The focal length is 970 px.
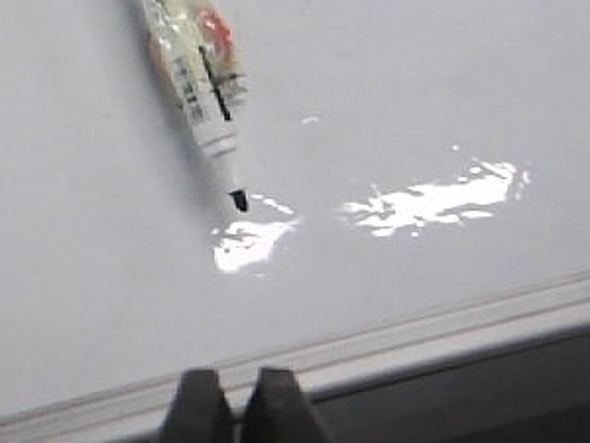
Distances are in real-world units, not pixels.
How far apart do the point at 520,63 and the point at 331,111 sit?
75 mm

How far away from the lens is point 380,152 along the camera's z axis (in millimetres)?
359

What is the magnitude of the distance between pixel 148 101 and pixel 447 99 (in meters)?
0.11

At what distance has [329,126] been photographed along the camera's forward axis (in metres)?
0.36

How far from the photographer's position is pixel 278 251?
0.35 meters

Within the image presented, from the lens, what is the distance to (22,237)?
33.7 centimetres

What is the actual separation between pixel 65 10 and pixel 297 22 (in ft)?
0.28

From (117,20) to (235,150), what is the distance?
68 millimetres

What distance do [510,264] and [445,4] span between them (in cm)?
10.0

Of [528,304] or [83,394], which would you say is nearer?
[83,394]

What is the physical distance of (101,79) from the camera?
13.60 inches

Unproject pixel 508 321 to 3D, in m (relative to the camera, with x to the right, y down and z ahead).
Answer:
(0.077, 0.036, 0.361)

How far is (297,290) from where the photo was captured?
35.1cm

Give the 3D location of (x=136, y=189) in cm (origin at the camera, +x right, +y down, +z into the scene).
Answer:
(-5.7, -1.1, 34.4)

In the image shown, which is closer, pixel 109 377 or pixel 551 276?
pixel 109 377

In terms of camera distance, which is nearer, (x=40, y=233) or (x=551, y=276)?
(x=40, y=233)

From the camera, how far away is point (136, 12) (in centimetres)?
34.9

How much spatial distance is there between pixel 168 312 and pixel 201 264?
20mm

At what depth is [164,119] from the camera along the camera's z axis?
348 mm

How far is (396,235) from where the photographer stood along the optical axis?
35.8 centimetres

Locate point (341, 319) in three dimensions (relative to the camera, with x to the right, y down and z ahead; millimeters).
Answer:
(16, 35, 352)
